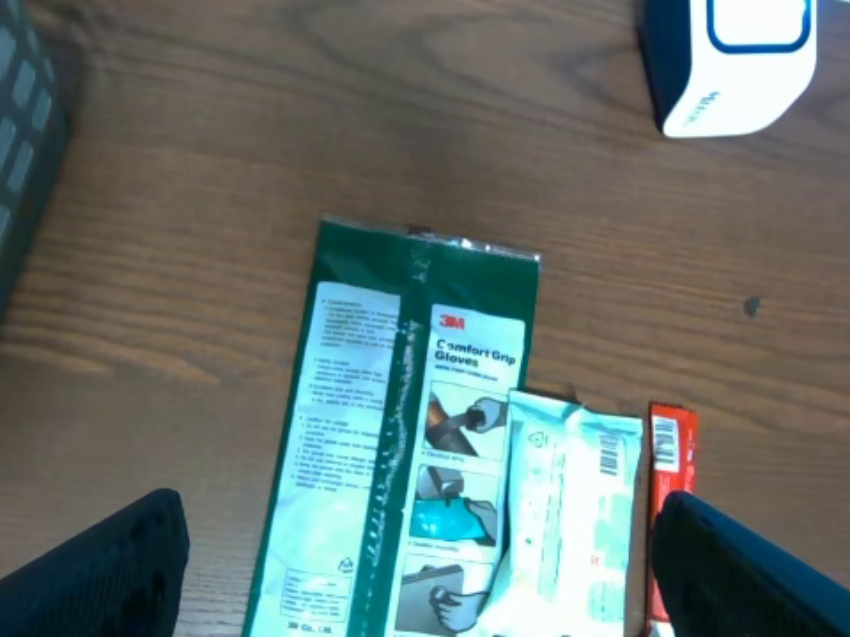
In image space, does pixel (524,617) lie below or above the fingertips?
Pixel (524,617) appears below the fingertips in the 2D image.
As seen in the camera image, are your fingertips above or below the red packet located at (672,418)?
In the camera image, the fingertips are below the red packet located at (672,418).
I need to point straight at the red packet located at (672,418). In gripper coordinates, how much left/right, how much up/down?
It's 6.3 inches right and 5.5 inches down in the gripper's frame.
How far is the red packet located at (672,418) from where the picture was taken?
Depth: 14.0 inches.
